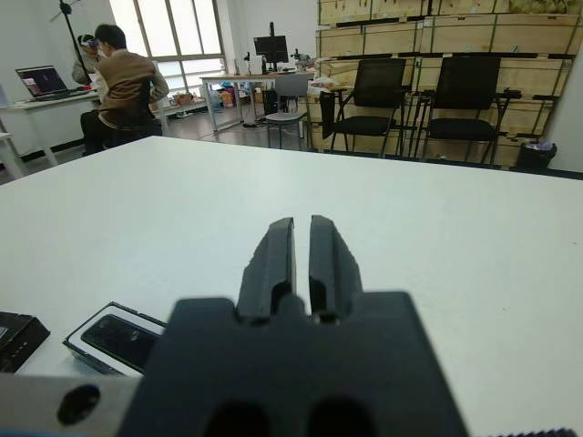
<question>Along the viewing direction, how far away is pixel (518, 66)? Answer in a sentence.</question>
<answer>I'd estimate 194.1cm.</answer>
<question>Along the viewing direction, how far away is pixel (260, 186)? Answer in a sentence.</question>
<answer>I'd estimate 52.2cm.</answer>
<question>Along the viewing direction, how far away is pixel (549, 374)? Answer in a sentence.</question>
<answer>I'd estimate 19.8cm.</answer>
<question>Along the viewing direction, how far away is pixel (195, 182)? Answer in a sentence.</question>
<answer>I'd estimate 55.5cm.</answer>
<question>Along the viewing direction, how far away is pixel (454, 209)? Answer in a sentence.</question>
<answer>I'd estimate 41.1cm.</answer>
<question>Along the viewing direction, how far away is pixel (78, 341)? Answer in a sentence.</question>
<answer>I'd estimate 21.8cm.</answer>
<question>Measure the straight-line distance from pixel (195, 182) to pixel (454, 209). Tell me briefly.</question>
<answer>Around 47.7cm, point to point.</answer>
<question>How much distance separates the camera from pixel (543, 246)? Tell me briefly.</question>
<answer>About 32.9cm from the camera.</answer>
